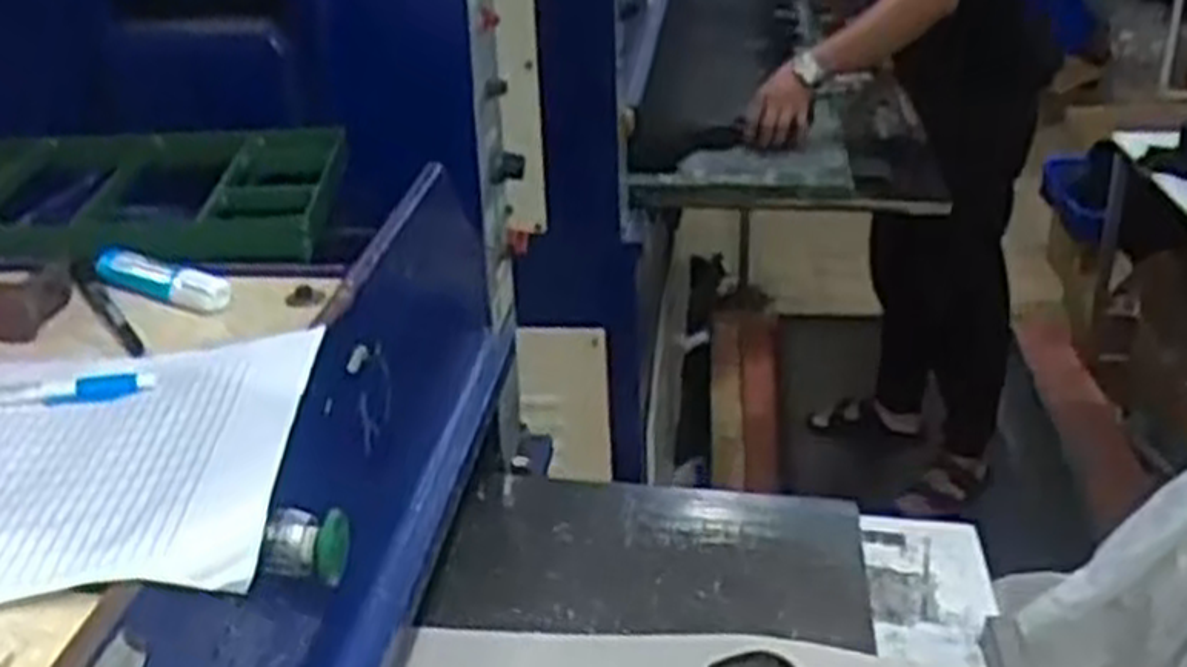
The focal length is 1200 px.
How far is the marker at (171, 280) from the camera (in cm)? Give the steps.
Edges: (95, 260), (230, 301)
Physical size parallel to the image plane ~ 8.5 cm
Size in the image = sqrt((230 - 95)**2 + (301 - 260)**2) = 141 px
Depth = focal length * physical size / size in the image = 1200 * 8.5 / 141 = 72.3 cm
